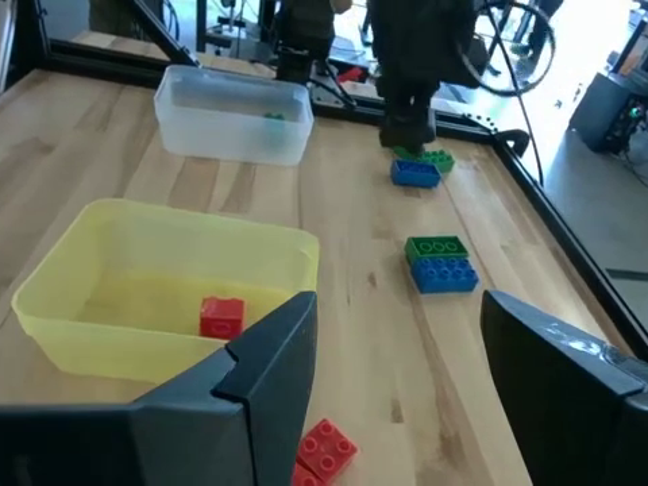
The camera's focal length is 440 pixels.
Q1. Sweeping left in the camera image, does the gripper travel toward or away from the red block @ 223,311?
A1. Toward.

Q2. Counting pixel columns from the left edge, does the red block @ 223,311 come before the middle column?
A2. Yes.

